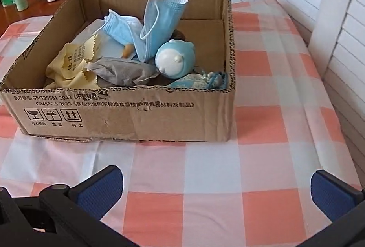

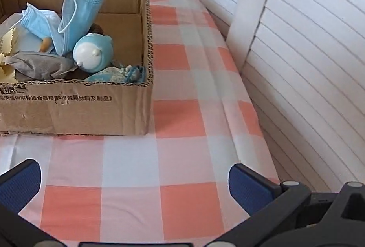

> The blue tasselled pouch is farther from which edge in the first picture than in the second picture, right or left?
left
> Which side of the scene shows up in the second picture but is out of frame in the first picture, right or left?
right
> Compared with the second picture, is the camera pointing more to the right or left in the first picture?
left
